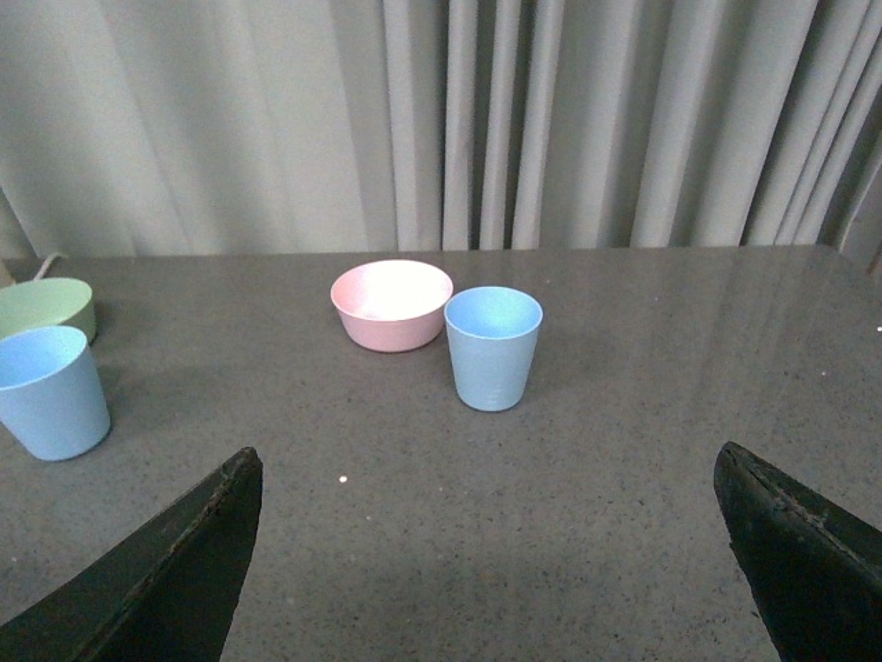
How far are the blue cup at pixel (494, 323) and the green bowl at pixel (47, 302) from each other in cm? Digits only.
46.9

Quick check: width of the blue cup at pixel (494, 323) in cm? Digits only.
6.5

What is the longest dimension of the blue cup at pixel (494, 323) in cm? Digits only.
10.3

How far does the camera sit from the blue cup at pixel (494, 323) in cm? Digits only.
47.2

